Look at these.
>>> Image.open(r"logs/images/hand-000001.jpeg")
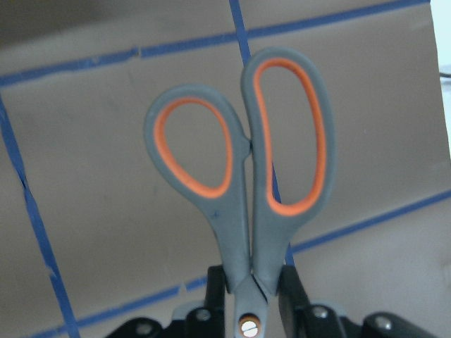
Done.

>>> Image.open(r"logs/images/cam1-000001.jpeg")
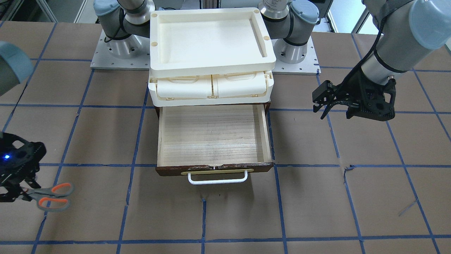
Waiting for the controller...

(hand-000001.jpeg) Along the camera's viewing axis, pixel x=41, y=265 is 31.5 cm out.
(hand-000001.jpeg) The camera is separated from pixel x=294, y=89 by 35.7 cm.
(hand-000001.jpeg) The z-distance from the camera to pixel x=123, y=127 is 32.1 cm.
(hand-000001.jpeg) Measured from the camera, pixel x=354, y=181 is 38.6 cm away.
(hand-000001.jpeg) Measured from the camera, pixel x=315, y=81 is 14.1 cm away.
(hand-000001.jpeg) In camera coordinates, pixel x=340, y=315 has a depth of 12.1 cm.
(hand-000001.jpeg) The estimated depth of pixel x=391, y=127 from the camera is 39.0 cm.
